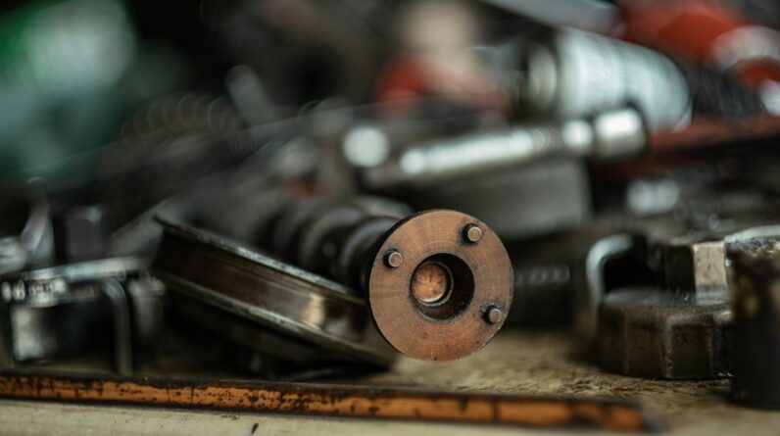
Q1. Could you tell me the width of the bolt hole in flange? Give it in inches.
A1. Something like 0.7in.

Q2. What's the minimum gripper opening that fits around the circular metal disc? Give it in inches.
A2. About 1.5in.

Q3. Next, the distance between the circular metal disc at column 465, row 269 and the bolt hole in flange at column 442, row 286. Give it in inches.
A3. Close to 0.4in.

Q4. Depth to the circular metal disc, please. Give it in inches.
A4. Close to 12.6in.

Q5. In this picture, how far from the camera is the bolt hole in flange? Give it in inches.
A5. Roughly 12.9in.

